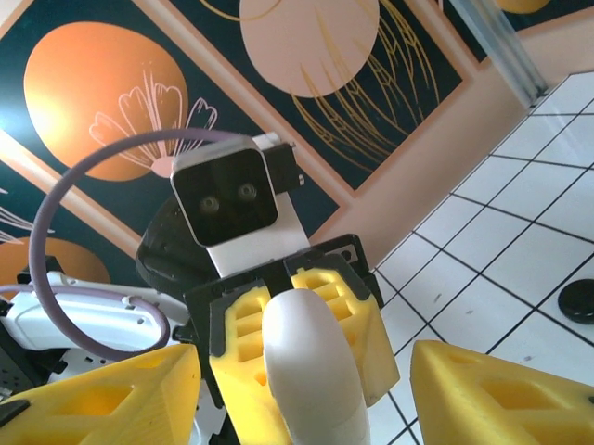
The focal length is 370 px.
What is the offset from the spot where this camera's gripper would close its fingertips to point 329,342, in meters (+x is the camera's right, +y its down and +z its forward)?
(0.006, -0.004, 0.001)

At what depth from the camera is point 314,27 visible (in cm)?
65.5

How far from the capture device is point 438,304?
525 millimetres

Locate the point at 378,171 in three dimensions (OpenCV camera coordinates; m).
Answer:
(0.165, -0.111, 0.745)

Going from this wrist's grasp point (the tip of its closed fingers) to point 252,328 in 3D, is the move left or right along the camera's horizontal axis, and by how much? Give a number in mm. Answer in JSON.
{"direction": "left", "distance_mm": 19}

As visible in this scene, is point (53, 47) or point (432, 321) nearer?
point (432, 321)

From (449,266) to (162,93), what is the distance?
0.560 metres

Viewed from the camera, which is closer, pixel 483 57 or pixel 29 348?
pixel 29 348

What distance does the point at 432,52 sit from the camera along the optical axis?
701mm

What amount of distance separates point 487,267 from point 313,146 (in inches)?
14.78

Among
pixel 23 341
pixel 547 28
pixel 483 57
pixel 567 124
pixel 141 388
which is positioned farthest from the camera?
pixel 483 57

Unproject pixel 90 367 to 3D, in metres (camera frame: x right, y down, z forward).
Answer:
(-0.223, 0.153, 0.392)

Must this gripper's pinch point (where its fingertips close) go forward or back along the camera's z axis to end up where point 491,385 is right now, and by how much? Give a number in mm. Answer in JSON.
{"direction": "back", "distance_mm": 24}

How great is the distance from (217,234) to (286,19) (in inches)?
23.57

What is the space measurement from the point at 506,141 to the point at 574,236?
0.294 meters

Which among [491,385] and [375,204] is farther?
[375,204]

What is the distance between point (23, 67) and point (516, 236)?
80.2cm

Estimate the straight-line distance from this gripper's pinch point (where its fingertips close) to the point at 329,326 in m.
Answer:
0.012

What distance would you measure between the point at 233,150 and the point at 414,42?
668 millimetres

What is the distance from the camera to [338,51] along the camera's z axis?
672 mm

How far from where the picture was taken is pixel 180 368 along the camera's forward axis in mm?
80

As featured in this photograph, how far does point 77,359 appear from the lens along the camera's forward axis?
0.387 m

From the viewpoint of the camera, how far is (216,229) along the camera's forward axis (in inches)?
6.75

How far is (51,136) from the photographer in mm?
626

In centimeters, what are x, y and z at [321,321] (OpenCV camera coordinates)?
(0.7, 2.6, 9.9)

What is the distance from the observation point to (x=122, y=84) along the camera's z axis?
624 millimetres

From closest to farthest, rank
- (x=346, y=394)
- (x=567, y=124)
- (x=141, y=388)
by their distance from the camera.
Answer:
(x=141, y=388) < (x=346, y=394) < (x=567, y=124)
